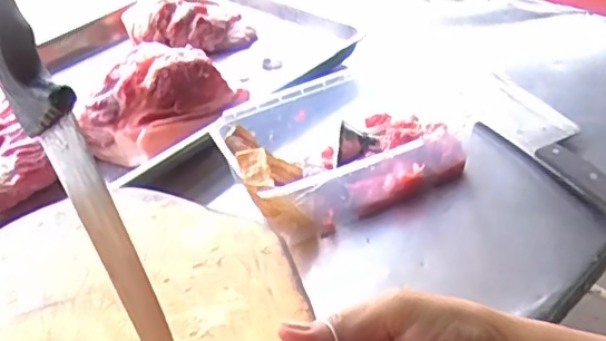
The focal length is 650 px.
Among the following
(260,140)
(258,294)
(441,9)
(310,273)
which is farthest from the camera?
(441,9)

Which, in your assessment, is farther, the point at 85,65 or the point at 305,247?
the point at 85,65

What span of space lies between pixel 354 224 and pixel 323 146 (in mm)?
132

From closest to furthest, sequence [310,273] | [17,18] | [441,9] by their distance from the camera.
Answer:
[17,18] < [310,273] < [441,9]

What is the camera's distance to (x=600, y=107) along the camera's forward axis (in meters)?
0.746

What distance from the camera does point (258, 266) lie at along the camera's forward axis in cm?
48.6

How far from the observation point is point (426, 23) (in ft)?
3.393

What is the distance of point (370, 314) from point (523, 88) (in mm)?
584

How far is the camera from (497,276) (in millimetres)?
586

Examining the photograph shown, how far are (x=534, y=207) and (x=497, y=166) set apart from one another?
2.67 inches

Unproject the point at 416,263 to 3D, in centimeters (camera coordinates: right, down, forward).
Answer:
(10.6, 8.7, 60.3)

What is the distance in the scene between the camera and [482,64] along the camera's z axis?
1.009 metres

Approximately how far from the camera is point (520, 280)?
58.2cm

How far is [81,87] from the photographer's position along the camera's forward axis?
1023mm

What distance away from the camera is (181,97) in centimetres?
73.7

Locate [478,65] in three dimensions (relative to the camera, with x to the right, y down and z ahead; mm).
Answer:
(276, -166, 1016)

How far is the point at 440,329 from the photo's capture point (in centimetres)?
29.6

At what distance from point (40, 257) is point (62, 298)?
4.8 centimetres

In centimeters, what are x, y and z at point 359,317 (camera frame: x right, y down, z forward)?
(2.6, 6.8, 30.1)

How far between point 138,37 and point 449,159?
498 mm

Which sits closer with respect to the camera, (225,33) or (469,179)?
(469,179)

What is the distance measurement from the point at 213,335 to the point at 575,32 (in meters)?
0.743

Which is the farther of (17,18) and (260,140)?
(260,140)
